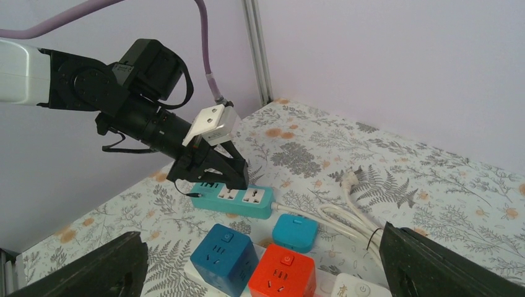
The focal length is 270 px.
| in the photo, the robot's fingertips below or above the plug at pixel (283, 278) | Above. |
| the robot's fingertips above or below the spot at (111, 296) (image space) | Above. |
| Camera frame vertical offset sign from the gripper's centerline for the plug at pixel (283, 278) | Down. |
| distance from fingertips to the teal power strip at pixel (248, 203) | 37.2 centimetres. |
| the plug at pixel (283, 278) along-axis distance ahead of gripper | 13.0 centimetres. |
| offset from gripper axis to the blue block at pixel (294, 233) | Right 3.9 centimetres; down 22.3 centimetres. |
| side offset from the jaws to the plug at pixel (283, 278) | Right 1.6 centimetres. |
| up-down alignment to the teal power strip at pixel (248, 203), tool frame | Down 20.9 centimetres. |
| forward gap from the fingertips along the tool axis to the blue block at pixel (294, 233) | 24.9 centimetres. |
